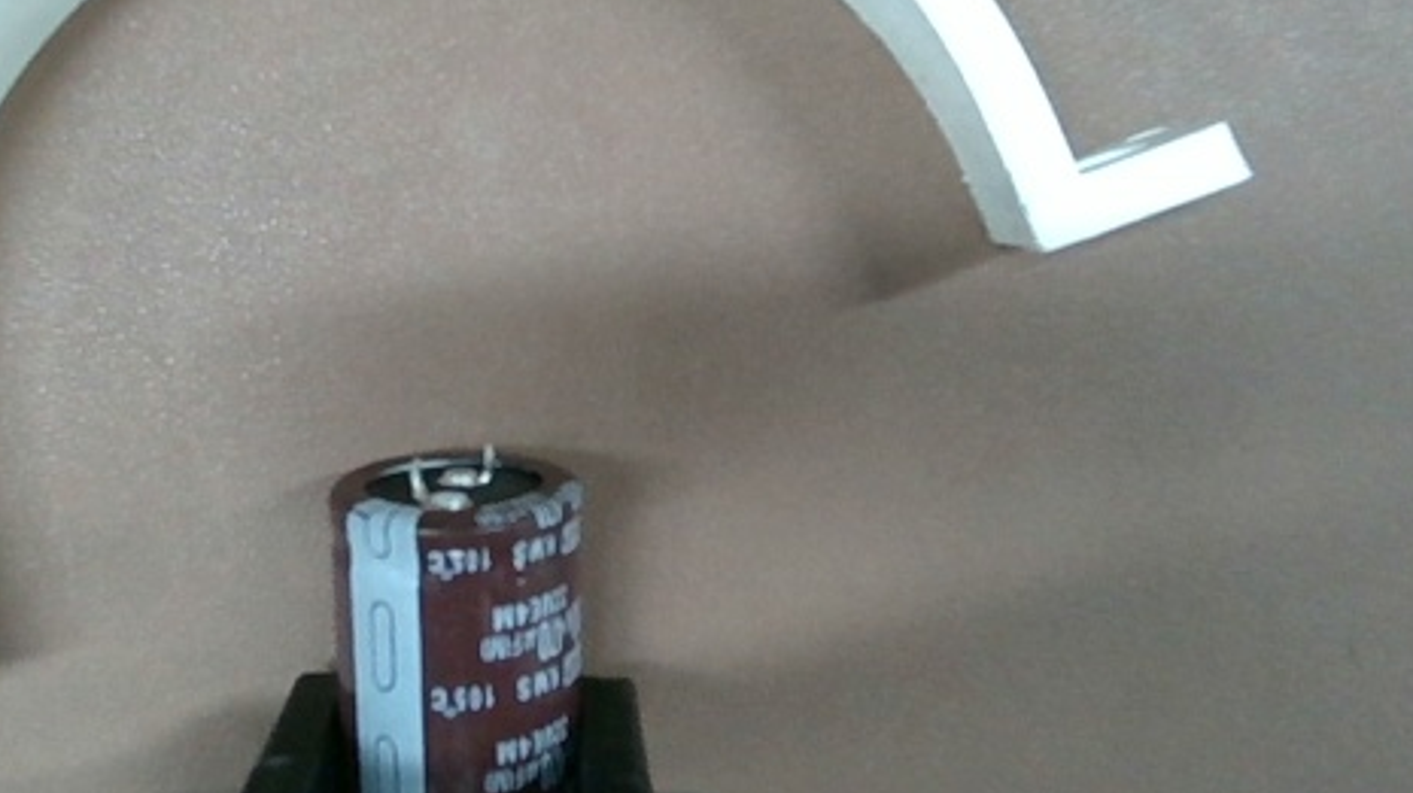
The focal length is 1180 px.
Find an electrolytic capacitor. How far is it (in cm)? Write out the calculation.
Location: (463, 682)
Opposite edges: (338, 671), (581, 671)
Apparent span = 581 - 338 = 243 px
Actual span ~ 2.8 cm
Depth = focal length * actual span / apparent span = 1180 * 2.8 / 243 = 13.6 cm
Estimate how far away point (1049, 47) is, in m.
0.158
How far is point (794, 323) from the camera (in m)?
0.160
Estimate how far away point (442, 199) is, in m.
0.160
